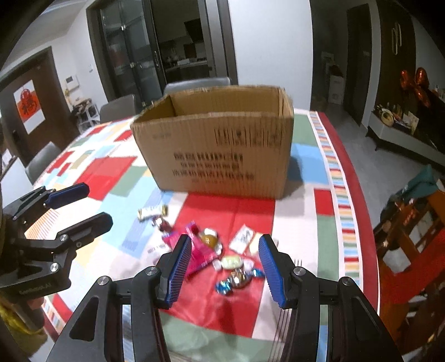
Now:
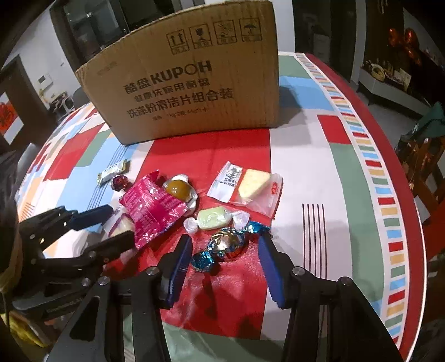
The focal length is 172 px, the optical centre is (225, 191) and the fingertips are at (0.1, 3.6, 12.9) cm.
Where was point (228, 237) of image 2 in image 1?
[240, 275]
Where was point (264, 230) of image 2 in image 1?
[262, 275]
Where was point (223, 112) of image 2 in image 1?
[245, 187]
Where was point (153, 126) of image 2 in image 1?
[190, 184]
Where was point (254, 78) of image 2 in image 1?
[270, 170]
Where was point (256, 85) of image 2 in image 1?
[271, 174]
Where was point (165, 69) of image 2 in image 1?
[209, 152]
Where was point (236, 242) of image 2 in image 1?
[244, 279]
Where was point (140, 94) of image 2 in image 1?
[185, 162]
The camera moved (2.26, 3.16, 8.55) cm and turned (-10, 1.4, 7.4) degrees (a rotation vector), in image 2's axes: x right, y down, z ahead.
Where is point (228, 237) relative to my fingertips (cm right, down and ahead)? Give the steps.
Match in image 1: (240, 275)
Lens distortion: too large to triangulate
Depth ≈ 12.0 cm
Right of the camera = (x - centre x) · depth / focal length = (228 - 225) · 12.0 / 172 = 0.2 cm
Down from the camera = (y - centre y) · depth / focal length = (237 - 191) · 12.0 / 172 = 3.2 cm
Offset = (right, down, depth) - fingertips = (0.2, 3.2, 12.0) - (0.1, 3.6, 12.9) = (0.1, -0.4, -0.9) cm
Between the fingers? yes
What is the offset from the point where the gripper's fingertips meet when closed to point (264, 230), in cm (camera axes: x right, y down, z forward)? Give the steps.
Match in image 1: (262, 275)
Lens distortion: too large to triangulate
Depth ≈ 12.3 cm
Right of the camera ≈ 2.9 cm
Down from the camera ≈ 2.9 cm
Offset = (right, down, depth) - fingertips = (2.9, 2.9, 12.3) - (0.1, 3.6, 12.9) = (2.8, -0.7, -0.6) cm
Between the fingers? maybe
